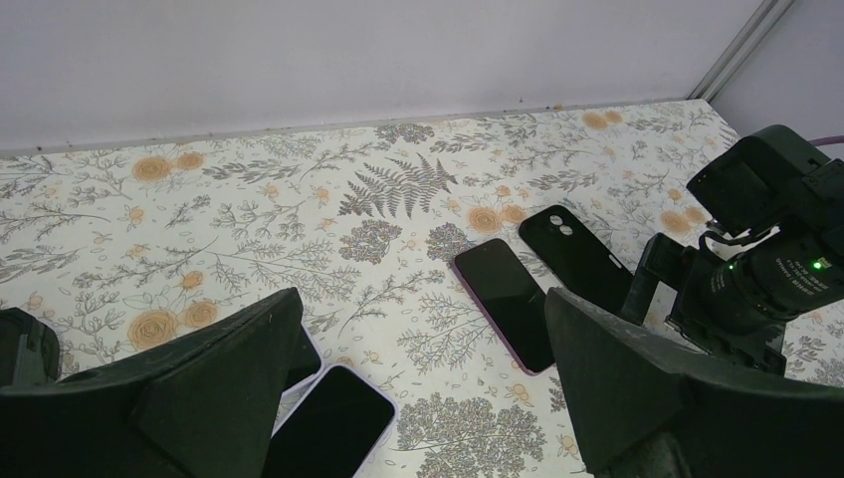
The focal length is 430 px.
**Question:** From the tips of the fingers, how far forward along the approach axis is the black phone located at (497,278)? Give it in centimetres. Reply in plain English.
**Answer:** I'd say 18.4 cm.

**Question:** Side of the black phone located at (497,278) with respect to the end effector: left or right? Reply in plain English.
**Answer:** I'd say right.

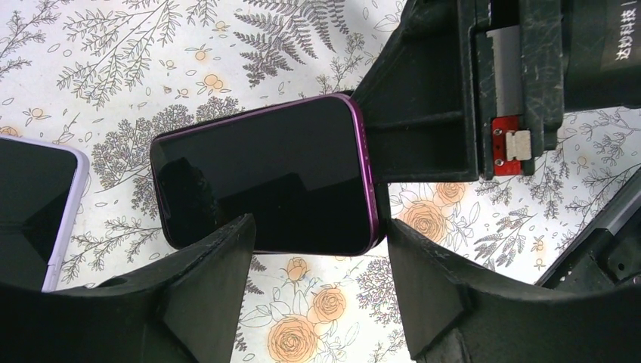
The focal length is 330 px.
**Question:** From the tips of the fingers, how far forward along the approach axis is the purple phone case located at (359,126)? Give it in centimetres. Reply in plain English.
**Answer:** I'd say 2.1 cm.

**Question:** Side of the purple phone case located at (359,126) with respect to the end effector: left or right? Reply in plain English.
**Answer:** I'd say right.

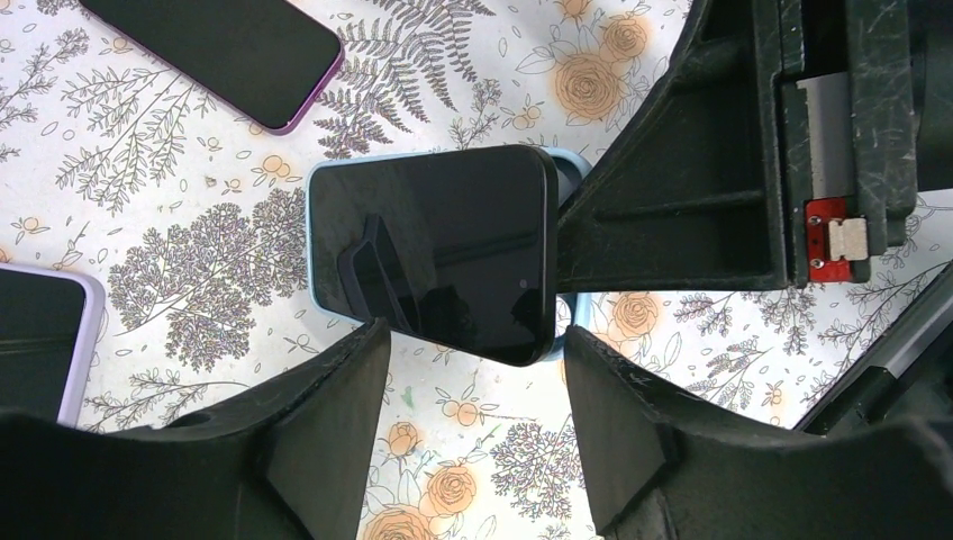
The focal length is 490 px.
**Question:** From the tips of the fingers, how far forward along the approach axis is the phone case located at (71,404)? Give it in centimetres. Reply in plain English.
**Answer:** I'd say 3.1 cm.

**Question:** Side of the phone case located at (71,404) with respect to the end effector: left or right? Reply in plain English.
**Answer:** I'd say left.

